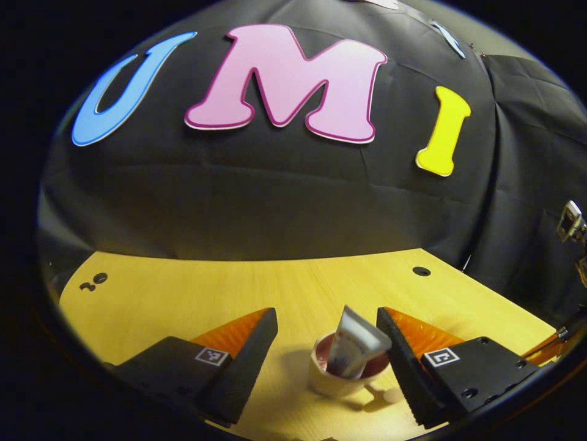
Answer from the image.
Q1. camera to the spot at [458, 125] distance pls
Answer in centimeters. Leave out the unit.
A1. 32.9

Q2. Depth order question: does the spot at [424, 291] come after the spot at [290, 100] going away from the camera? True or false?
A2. true

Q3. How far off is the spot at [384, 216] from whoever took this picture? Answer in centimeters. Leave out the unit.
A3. 43.9

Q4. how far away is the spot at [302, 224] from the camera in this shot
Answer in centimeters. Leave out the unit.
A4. 41.8

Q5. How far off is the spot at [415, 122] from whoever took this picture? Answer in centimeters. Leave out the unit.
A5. 32.6

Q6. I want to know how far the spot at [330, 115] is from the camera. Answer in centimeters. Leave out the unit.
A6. 30.8

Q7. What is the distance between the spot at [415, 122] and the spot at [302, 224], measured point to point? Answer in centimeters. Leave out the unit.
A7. 37.1

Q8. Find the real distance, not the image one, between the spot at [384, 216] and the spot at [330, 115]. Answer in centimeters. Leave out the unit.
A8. 29.3

